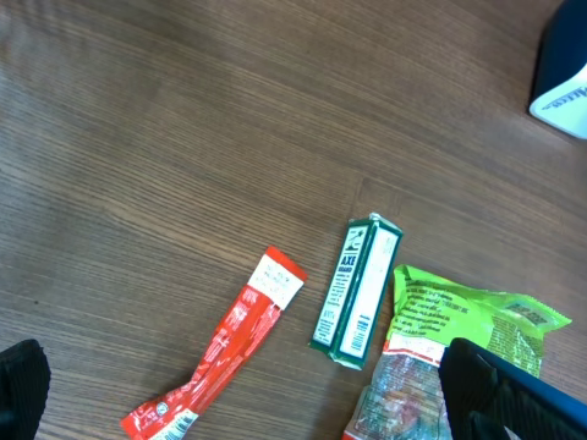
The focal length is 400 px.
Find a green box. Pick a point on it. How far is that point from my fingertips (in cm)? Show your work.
Where the fingertips would meet: at (242, 361), depth ≈ 9.5 cm
Green box: at (341, 336), depth ≈ 24.8 cm
Ahead = object depth − fingertip depth = 24.8 − 9.5 = 15.3 cm
Right of the fingertips ≈ 6.0 cm
Down from the fingertips ≈ 3.9 cm
Straight-line distance = √(ahead² + right² + down²) = √(15.3² + 6.0² + 3.9²) = 16.9 cm
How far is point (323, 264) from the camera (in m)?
0.287
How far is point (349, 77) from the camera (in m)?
0.310
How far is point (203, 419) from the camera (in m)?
0.253
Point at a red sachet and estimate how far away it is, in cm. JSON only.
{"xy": [160, 421], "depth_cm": 23.6}
